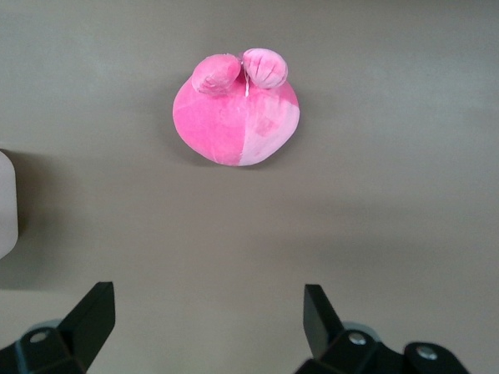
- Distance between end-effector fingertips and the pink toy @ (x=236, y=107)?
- 11.0 inches
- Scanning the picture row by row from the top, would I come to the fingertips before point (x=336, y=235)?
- no
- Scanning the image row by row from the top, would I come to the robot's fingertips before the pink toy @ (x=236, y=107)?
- no
